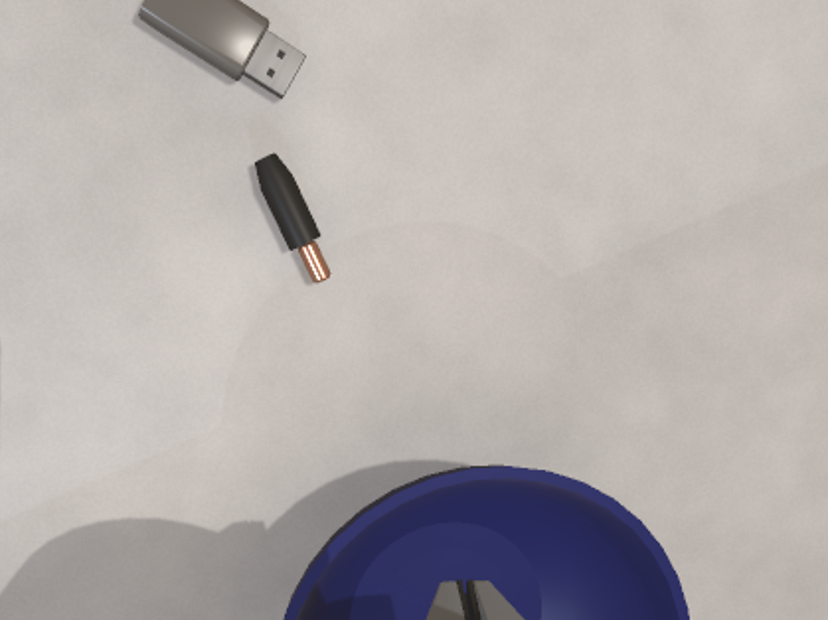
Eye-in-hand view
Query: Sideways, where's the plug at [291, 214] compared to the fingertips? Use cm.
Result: left: 3.1 cm
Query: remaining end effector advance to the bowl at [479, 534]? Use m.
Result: 0.079 m
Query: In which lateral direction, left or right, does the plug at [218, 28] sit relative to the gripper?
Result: left
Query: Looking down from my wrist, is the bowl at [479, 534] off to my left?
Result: no
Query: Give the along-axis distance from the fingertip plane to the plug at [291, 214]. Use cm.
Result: 10.5 cm
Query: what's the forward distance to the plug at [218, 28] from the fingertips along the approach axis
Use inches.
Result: 4.8 in
